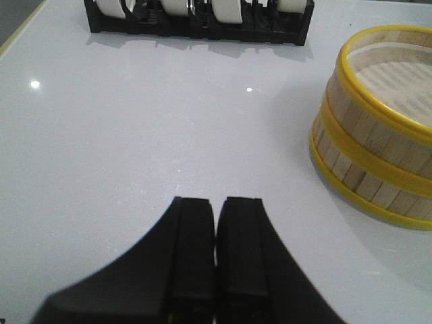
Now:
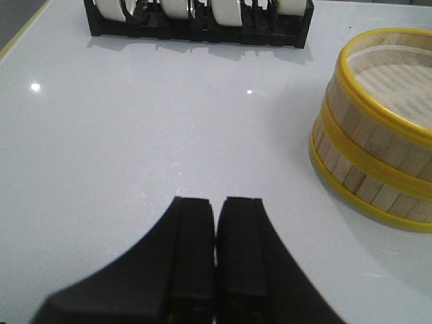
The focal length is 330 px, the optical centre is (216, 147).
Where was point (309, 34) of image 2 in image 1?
[309, 32]
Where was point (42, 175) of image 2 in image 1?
[41, 172]
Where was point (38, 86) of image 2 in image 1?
[36, 83]
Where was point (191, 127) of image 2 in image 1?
[190, 124]
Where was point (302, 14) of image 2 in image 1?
[302, 11]
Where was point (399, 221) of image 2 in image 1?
[399, 219]
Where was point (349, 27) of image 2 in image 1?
[350, 24]
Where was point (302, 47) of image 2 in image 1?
[302, 45]
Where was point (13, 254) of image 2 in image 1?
[12, 251]
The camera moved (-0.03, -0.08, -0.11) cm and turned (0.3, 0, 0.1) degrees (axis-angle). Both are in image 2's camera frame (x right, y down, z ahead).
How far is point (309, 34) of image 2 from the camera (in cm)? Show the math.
In image 1: (309, 32)
Lens distortion: small
With the camera's turn undone = (309, 32) rotated by (-0.3, 0, -0.1) degrees = (309, 34)
Shift in x = 309 - 309 = 0 px, too small to triangulate
Depth by eye: about 67.7 cm
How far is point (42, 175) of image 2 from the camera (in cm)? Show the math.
In image 1: (41, 172)
Lens distortion: small
With the camera's turn undone = (41, 172) rotated by (-0.3, 0, -0.1) degrees = (41, 174)
Shift in x = 41 - 42 = -1 px, too small to triangulate
Depth by eye: about 39.6 cm
